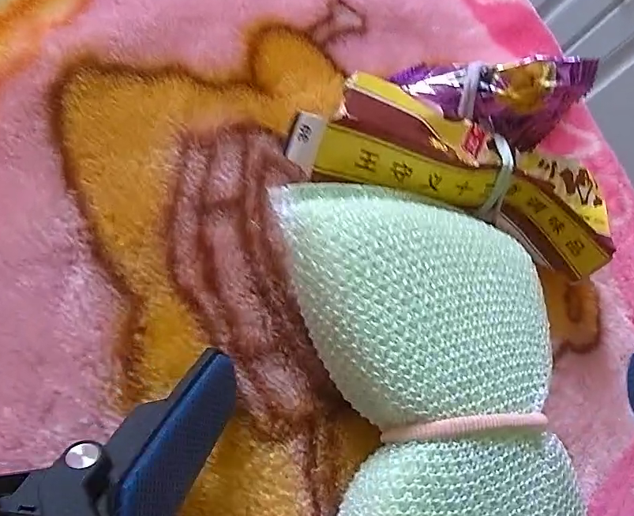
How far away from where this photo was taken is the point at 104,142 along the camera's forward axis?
0.446ft

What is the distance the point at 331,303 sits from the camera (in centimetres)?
11.6

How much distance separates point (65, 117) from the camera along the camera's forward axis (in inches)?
5.23

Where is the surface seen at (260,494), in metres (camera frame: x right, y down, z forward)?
(-0.017, 0.061, 0.116)

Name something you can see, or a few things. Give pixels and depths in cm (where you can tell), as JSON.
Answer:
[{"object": "yellow box", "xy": [448, 171], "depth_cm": 15.5}, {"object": "pink blanket", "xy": [31, 195], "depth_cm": 12.1}, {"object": "purple wrapper", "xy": [504, 92], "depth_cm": 16.4}, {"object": "pale green mesh sponge", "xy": [433, 344]}]

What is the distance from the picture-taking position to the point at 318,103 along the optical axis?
0.578 ft

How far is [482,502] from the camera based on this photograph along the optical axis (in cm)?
9.9

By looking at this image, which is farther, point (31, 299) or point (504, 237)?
point (504, 237)

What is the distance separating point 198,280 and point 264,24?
11.0cm

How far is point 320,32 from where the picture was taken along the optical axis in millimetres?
192

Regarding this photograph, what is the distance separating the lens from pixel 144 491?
0.256 feet

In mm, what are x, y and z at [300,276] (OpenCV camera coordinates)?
(-4, 5, 123)

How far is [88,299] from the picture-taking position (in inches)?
4.66

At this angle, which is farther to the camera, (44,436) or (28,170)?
(28,170)

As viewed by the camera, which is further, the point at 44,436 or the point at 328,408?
the point at 328,408

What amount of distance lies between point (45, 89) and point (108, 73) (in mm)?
23

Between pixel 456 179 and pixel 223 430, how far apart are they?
0.354 feet

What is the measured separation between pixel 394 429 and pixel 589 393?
0.115 metres
